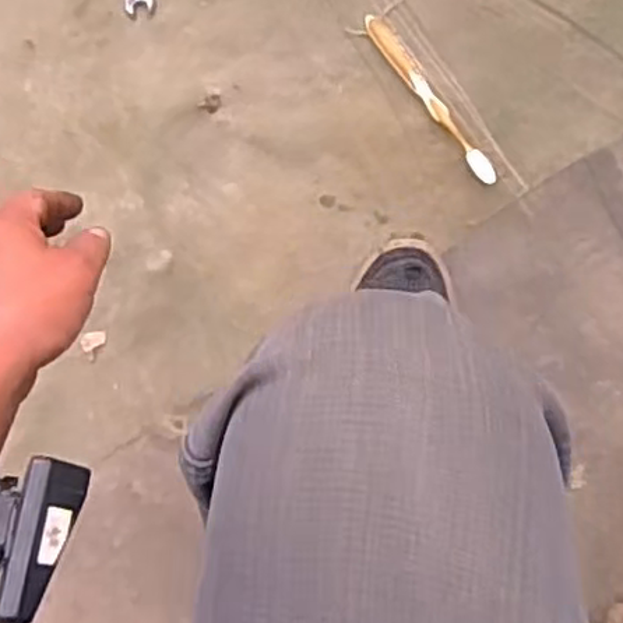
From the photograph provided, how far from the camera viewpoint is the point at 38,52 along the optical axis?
0.795 m

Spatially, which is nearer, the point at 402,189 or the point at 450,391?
the point at 450,391

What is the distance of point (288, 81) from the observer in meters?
0.754

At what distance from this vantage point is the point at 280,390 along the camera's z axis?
0.291m

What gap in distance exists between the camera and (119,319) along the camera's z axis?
0.785m

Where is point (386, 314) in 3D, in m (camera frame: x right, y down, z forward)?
(0.025, 0.001, 0.299)

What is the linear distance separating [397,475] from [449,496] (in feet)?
0.053

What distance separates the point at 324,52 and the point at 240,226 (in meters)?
0.171

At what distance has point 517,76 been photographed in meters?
0.716

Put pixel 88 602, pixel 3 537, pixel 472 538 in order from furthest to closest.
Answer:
pixel 88 602, pixel 3 537, pixel 472 538

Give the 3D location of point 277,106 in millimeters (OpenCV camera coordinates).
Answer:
(-30, -181, 757)

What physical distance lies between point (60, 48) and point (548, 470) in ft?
2.144

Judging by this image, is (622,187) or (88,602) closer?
(622,187)

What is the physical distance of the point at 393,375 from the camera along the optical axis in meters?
0.278

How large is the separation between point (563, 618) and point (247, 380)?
0.128 metres

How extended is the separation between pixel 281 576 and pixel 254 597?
0.050 ft

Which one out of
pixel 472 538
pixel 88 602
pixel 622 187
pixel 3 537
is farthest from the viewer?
pixel 88 602

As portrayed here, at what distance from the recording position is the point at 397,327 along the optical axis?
294mm

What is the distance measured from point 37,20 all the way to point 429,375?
663mm

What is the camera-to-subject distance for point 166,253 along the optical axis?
77.3 cm

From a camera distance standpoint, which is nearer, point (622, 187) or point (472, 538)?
point (472, 538)

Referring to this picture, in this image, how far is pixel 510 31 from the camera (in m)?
0.719

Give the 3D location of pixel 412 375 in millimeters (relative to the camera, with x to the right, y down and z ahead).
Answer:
(32, 19, 278)
